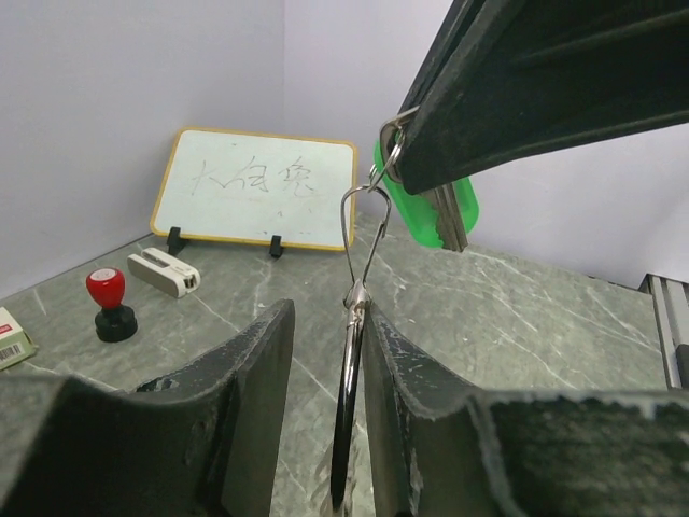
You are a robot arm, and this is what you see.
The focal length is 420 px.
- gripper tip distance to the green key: 4.4 centimeters
